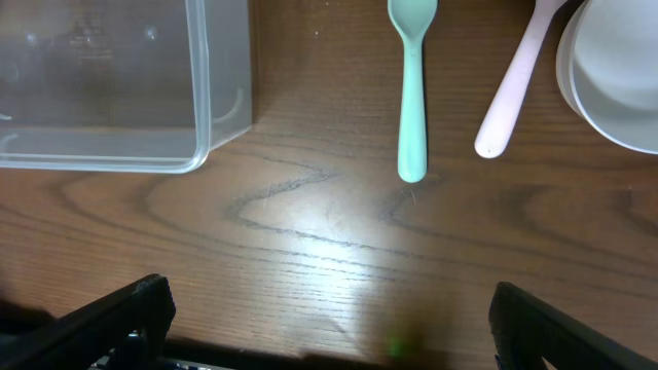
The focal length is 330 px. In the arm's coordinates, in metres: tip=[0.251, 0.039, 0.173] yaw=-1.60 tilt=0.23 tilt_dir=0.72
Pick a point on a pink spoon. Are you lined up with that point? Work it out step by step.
Pink spoon: at (499, 123)
Spot straight below the gripper: (363, 169)
Offset right in the picture ≈ 0.096 m
Offset up in the picture ≈ 0.040 m
Picture right, in the arm's axes = (cos(yaw), sin(yaw)) = (cos(-1.60), sin(-1.60)) = (-0.029, -1.000)
Picture up, in the arm's axes = (-sin(yaw), cos(yaw)) = (1.000, -0.029)
Move = offset right * picture right + offset up * picture up = 0.096 * (-0.029, -1.000) + 0.040 * (1.000, -0.029) = (0.037, -0.097) m
Target = tip + move = (0.251, 0.039) + (0.037, -0.097) = (0.288, -0.058) m
Length of the move = sqrt(0.037^2 + (-0.097)^2) = 0.104 m
Lined up (within 0.02 m)? 0.104 >= 0.02, so no
